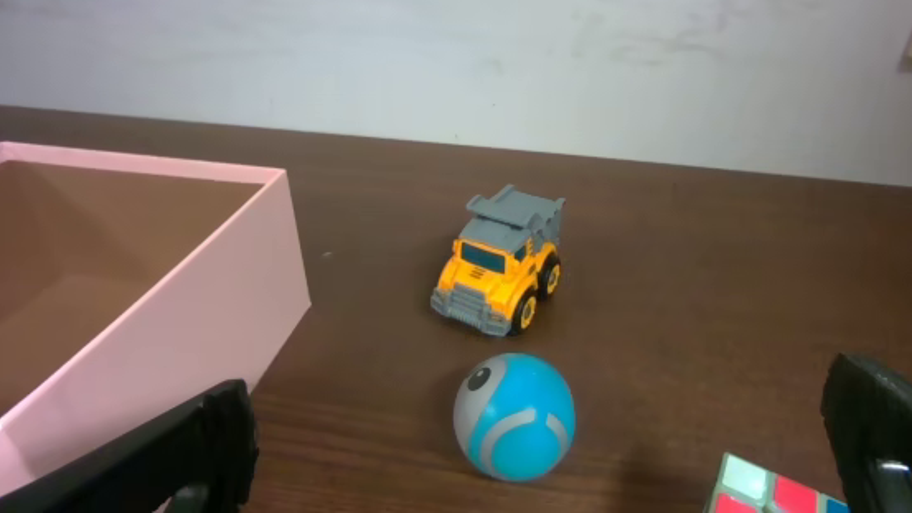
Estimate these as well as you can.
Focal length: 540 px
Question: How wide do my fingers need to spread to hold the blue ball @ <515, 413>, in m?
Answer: 0.06 m

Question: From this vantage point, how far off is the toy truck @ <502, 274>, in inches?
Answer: 13 in

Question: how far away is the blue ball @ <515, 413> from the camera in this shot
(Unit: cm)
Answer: 24 cm

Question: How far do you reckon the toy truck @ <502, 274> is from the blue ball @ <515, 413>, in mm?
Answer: 112 mm

